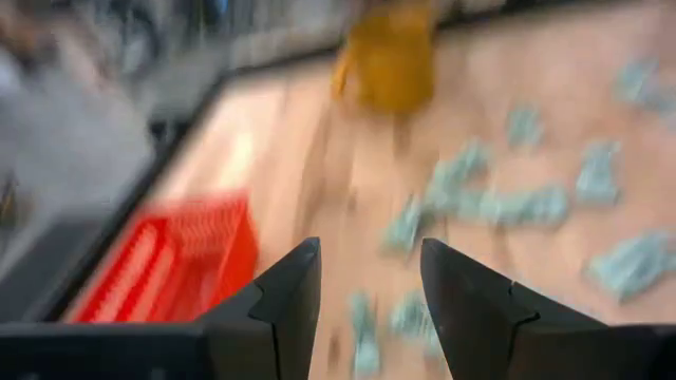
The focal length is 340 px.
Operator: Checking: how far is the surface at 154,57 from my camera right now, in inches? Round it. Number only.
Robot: 132
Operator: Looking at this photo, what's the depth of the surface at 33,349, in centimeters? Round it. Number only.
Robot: 4
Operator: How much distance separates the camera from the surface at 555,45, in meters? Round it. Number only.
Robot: 0.42
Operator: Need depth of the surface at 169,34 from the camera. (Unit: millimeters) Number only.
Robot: 3293
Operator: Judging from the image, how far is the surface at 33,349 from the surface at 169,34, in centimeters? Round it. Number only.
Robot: 396
